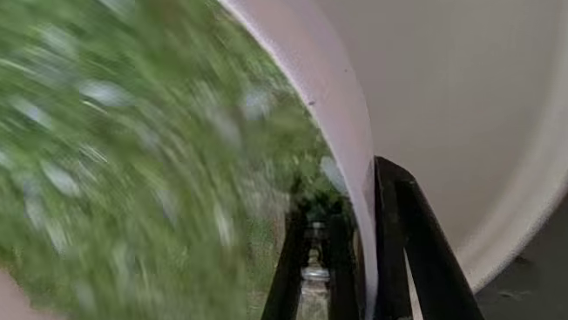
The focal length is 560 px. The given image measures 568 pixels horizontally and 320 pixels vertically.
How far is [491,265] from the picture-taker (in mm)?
155

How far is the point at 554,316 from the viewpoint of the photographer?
0.500ft

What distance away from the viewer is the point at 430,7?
25.8cm

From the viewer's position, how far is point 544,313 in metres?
0.154

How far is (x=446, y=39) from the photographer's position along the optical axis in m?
0.257
